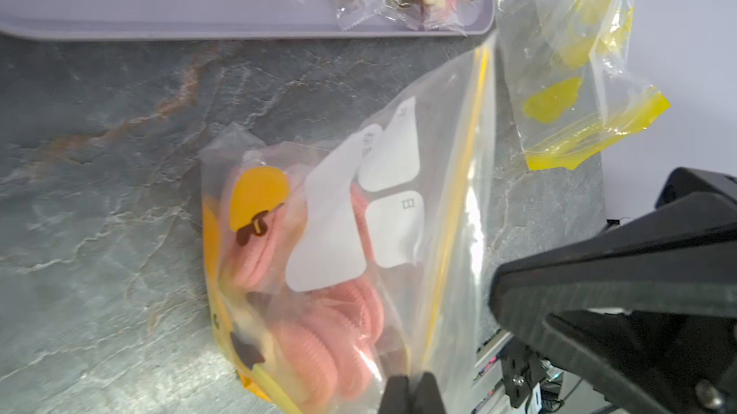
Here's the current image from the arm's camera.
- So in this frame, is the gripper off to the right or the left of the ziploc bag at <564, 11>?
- Left
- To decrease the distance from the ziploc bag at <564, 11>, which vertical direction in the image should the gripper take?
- Up
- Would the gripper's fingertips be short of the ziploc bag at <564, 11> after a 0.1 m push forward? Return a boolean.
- True
